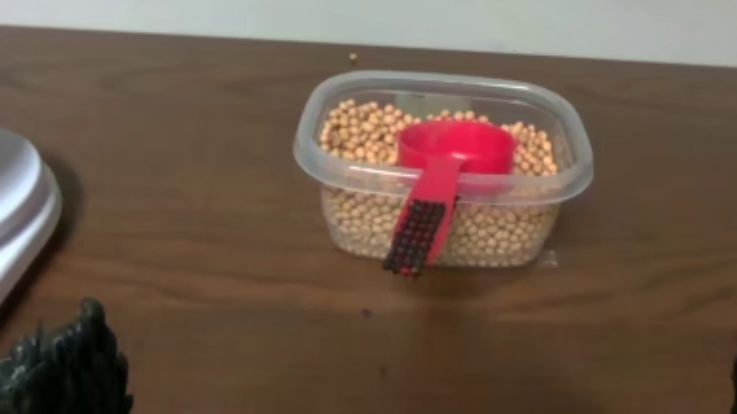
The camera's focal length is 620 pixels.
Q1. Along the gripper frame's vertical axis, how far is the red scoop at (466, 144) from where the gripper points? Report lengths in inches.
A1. 3.0 down

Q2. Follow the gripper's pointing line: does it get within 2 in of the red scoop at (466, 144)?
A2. No

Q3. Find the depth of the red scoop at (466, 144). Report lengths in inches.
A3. 13.9

